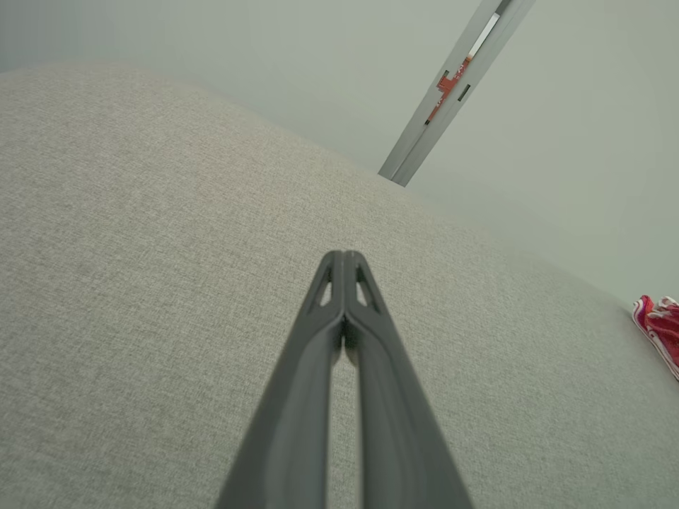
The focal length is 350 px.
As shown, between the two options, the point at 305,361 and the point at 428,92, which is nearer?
the point at 305,361

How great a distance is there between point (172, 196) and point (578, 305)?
0.51m

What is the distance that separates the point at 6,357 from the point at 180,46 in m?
0.74

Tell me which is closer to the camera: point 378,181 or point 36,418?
point 36,418

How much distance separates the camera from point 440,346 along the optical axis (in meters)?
0.28

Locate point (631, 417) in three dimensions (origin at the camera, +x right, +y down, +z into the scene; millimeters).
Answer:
(283, 159, 332)

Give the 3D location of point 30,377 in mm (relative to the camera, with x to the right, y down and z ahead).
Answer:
(-143, 57, 153)

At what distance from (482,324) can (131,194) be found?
314mm

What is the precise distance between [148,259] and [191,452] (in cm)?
11.8

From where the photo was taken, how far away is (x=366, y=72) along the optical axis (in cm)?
69.1

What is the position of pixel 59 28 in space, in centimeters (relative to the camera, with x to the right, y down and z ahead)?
(-59.7, -48.1, 67.5)

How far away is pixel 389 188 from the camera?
0.47 meters

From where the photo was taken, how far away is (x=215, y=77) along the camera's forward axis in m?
0.72

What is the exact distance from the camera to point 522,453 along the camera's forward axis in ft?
0.81

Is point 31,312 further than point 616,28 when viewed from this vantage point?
No

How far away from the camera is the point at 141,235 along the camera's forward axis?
0.744 feet

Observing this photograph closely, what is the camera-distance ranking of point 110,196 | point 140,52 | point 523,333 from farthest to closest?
point 140,52, point 523,333, point 110,196

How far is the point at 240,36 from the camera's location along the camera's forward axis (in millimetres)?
666

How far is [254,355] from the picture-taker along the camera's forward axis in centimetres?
20.6

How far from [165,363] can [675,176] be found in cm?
106.6

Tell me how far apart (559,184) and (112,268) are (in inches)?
35.52

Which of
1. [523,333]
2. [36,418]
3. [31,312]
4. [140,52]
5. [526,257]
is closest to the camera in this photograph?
[36,418]

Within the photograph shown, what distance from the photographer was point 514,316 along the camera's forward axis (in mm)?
357
